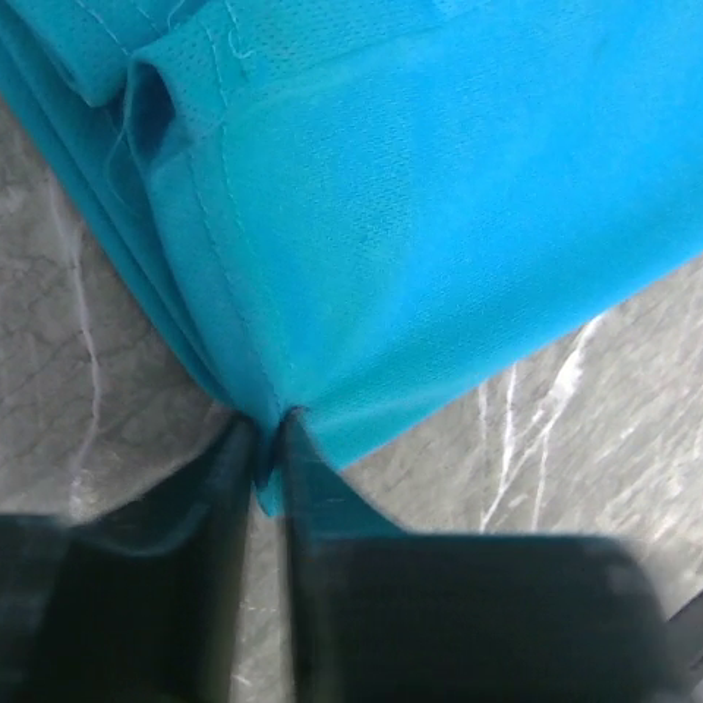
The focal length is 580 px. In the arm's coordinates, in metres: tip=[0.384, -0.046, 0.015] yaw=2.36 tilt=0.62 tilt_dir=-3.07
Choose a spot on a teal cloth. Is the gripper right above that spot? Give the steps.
Teal cloth: pixel (358, 201)
Where the gripper would land: (259, 413)
Offset right in the picture ≈ 0.022 m
Offset up in the picture ≈ 0.056 m
Picture right, in the arm's axes = (cos(yaw), sin(yaw)) = (cos(2.36), sin(2.36)) = (-0.710, 0.704)
Picture up, in the arm's axes = (-sin(yaw), cos(yaw)) = (-0.704, -0.710)
Move = offset right × picture right + offset up × picture up = 0.022 × (-0.710, 0.704) + 0.056 × (-0.704, -0.710) = (-0.055, -0.024) m
New position = tip + move = (0.384, -0.046) + (-0.055, -0.024) = (0.329, -0.070) m
Distance to move = √((-0.055)² + (-0.024)²) = 0.060 m
Lined up (within 0.02 m)? 0.060 ≥ 0.02, so no
